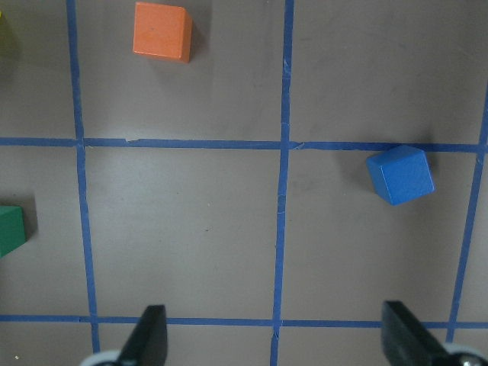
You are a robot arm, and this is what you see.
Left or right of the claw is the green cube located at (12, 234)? Left.
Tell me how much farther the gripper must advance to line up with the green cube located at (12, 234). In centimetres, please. Approximately 26.1 centimeters.
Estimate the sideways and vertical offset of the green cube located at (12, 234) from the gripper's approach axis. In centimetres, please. Left 29.3 centimeters; down 3.3 centimeters.
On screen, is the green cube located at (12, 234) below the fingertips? No.
